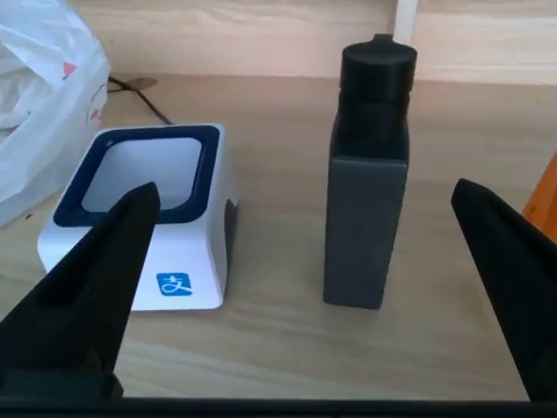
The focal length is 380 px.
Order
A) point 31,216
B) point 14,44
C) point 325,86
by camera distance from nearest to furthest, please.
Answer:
point 31,216 → point 14,44 → point 325,86

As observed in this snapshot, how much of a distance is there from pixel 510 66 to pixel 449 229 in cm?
27.7

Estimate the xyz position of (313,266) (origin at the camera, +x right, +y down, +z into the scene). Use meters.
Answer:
(0.022, 0.038, 0.246)

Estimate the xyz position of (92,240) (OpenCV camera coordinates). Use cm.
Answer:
(-4.4, 0.8, 8.9)

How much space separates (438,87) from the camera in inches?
17.41

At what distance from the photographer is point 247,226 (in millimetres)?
280

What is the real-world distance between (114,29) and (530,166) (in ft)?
1.736

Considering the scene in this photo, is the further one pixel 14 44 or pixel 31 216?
pixel 14 44

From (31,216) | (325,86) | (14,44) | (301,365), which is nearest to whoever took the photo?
(301,365)

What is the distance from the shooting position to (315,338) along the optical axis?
207 mm

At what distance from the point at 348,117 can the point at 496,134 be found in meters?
0.263

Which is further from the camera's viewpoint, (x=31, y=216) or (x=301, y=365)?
(x=31, y=216)

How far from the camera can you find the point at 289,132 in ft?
1.275

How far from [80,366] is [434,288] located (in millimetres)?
204

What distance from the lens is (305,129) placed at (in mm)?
391

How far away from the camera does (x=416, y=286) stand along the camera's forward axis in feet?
0.749

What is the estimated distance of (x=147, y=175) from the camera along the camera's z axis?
8.94 inches

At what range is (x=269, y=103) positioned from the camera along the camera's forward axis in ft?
1.464

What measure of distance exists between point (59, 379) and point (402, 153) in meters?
0.135

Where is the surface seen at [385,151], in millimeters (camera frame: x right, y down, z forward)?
(43, -23, 155)

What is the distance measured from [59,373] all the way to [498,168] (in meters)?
0.339

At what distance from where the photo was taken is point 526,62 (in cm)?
41.8

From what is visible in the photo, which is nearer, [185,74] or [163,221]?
[163,221]
